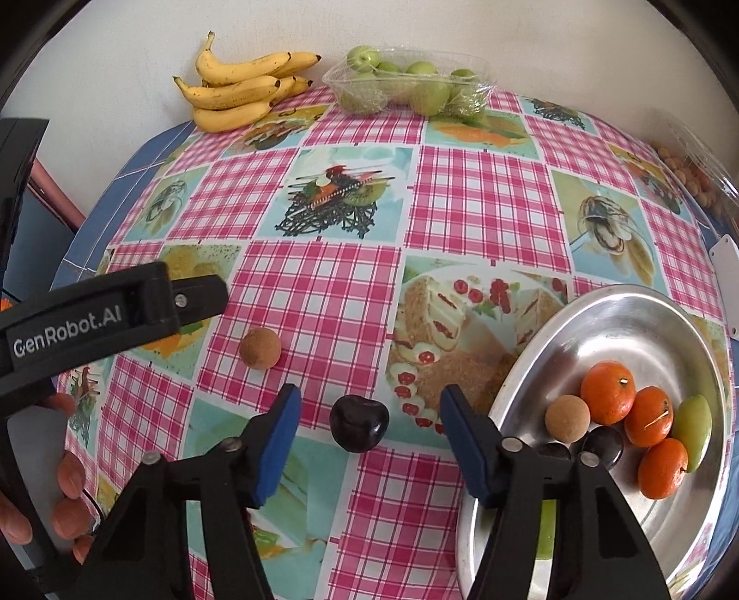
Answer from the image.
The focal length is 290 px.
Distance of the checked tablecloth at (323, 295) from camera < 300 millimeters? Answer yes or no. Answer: Yes
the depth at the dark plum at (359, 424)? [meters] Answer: 0.127
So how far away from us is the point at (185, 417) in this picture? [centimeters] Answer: 16.0
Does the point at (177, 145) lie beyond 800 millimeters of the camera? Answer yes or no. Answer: No
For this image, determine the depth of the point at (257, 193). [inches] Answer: 9.2
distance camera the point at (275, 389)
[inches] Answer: 6.3
